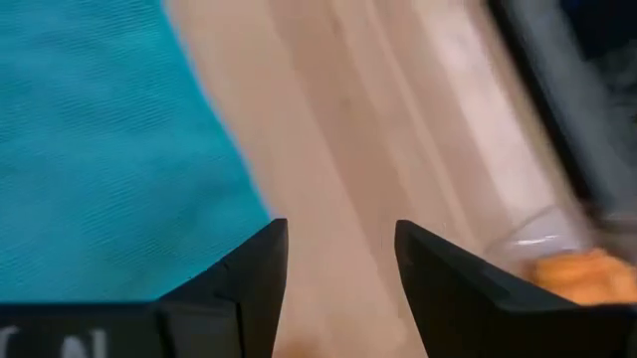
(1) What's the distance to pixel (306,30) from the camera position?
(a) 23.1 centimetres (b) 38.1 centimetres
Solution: (a)
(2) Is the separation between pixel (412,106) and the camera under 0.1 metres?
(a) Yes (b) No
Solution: (b)
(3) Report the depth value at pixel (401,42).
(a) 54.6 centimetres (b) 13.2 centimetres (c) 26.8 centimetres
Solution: (c)
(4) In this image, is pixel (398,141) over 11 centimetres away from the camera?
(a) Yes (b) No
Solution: (a)
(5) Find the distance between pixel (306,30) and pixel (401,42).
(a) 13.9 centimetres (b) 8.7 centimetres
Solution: (b)
